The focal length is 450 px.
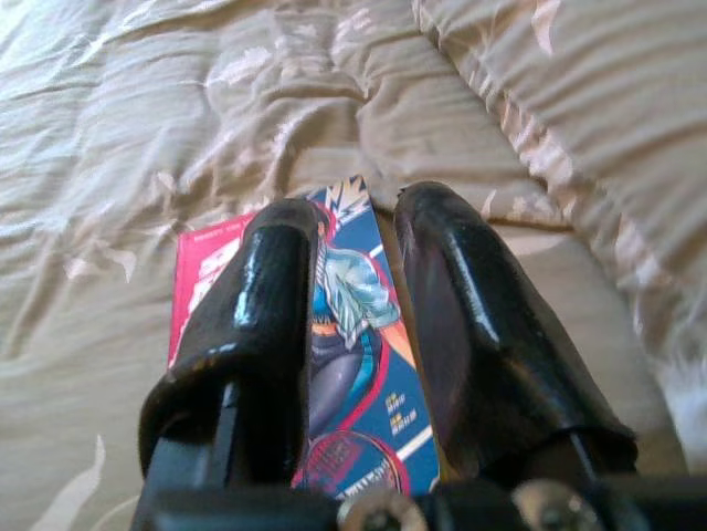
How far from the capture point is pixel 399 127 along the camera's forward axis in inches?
14.71

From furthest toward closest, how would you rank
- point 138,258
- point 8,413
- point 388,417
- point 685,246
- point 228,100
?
point 228,100, point 138,258, point 8,413, point 388,417, point 685,246

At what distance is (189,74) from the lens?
0.49m

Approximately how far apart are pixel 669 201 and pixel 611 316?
70 millimetres

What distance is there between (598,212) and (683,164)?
0.04 meters

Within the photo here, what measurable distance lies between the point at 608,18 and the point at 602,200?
0.11 m

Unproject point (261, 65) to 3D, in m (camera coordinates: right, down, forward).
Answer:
(-0.096, -0.211, 0.471)

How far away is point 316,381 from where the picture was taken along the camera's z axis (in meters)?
0.23

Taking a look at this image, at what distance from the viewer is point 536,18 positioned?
0.27 m

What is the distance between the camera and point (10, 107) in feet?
1.66

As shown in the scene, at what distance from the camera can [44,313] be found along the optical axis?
31.7 cm

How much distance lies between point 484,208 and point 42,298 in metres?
0.33

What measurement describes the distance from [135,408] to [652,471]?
271 millimetres

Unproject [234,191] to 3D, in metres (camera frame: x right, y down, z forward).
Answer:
(-0.094, -0.057, 0.357)

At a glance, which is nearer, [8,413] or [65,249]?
[8,413]

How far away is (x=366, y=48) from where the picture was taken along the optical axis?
17.96 inches

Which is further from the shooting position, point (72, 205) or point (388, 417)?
point (72, 205)

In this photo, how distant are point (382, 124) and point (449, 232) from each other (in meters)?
0.33

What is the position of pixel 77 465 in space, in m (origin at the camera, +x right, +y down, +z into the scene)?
(-0.153, 0.114, 0.246)

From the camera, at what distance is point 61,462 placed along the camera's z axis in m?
0.25

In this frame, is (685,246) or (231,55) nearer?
(685,246)

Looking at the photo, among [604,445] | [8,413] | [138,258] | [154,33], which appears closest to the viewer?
[604,445]

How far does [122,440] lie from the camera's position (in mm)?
250
